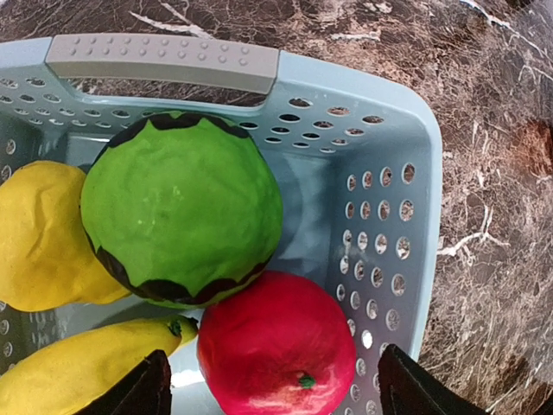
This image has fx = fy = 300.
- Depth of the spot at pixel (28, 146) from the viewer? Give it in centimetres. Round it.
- Around 13 cm.
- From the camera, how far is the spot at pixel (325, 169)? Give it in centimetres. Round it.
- It's roughly 17 cm from the lens.
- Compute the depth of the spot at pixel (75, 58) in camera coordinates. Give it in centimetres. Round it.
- That's 7 cm.
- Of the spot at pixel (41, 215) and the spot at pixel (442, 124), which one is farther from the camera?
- The spot at pixel (442, 124) sits farther back.
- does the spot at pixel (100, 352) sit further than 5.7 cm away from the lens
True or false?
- True.
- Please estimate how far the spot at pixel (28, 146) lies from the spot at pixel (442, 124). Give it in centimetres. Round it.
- The distance is about 29 cm.
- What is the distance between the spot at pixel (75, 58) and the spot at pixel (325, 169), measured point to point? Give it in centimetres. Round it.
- About 14 cm.
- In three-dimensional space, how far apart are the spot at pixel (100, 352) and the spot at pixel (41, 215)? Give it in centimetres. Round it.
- Close to 6 cm.
